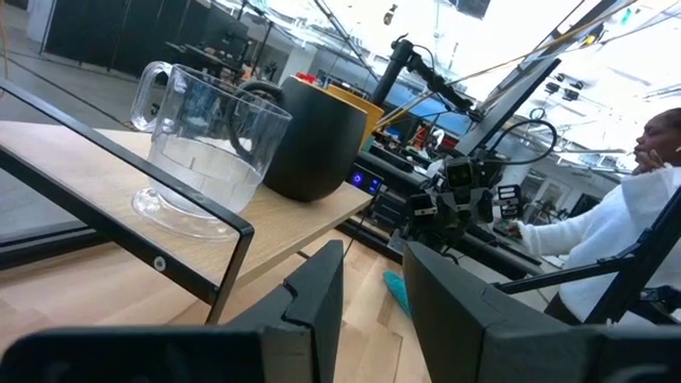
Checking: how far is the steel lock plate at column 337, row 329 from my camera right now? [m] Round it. This photo doesn't show any steel lock plate.
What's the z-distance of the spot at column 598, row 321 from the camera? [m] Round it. about 0.70 m
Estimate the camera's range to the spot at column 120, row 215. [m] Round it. about 0.18 m
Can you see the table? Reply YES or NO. YES
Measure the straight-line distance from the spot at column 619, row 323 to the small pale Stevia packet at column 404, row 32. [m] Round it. I don't see any small pale Stevia packet in this image.
